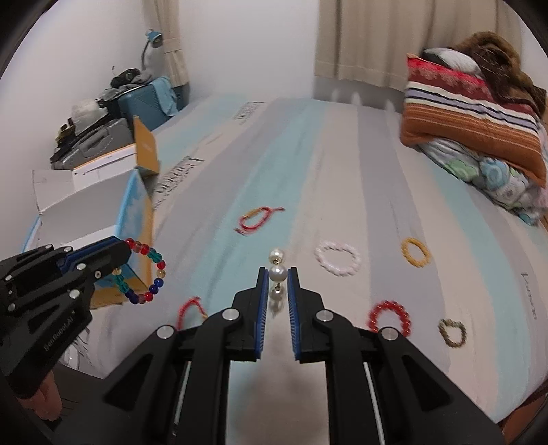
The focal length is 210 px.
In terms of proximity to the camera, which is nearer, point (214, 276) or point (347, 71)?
point (214, 276)

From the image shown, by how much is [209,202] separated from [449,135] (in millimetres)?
837

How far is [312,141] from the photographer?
0.694 meters

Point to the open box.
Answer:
(86, 205)

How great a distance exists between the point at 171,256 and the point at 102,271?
0.256 m

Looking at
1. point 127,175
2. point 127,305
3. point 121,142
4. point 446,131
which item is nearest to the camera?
point 127,305

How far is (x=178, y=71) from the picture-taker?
3.019 ft

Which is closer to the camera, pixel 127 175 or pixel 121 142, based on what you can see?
pixel 127 175

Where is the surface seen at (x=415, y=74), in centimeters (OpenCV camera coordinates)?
(56.4, -61.9, 57.7)

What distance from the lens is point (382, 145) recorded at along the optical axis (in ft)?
2.290

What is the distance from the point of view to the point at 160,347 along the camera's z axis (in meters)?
0.052

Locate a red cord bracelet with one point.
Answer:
[244, 219]

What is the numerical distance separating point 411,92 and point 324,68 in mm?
444

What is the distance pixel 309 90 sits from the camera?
1.015 metres

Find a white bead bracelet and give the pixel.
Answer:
[319, 257]

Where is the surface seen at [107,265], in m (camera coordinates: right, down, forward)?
(-0.118, 0.029, 0.106)

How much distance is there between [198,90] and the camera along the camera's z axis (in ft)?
3.673

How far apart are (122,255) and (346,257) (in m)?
0.320

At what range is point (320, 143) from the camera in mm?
685

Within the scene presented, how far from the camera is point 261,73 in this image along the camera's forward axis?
38.73 inches
